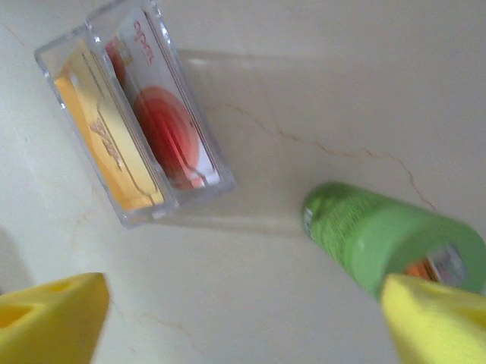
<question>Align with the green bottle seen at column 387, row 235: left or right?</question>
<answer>Right.</answer>
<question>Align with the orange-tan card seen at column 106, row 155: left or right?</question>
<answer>Left.</answer>
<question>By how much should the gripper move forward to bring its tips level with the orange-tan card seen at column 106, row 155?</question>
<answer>3.8 in.</answer>
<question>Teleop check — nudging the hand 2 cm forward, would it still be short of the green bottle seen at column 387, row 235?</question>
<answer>Yep.</answer>
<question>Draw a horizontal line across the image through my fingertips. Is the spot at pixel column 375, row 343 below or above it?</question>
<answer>Below.</answer>
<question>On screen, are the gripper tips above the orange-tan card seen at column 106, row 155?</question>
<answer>Nope.</answer>
